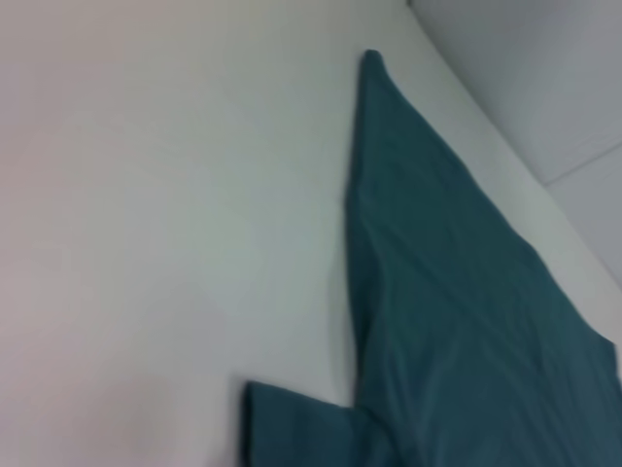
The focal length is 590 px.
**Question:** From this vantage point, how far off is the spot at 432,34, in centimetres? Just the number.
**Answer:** 88.7

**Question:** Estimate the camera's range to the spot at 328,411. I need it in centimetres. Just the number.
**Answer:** 28.6

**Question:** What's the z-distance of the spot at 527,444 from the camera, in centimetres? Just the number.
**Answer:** 44.1

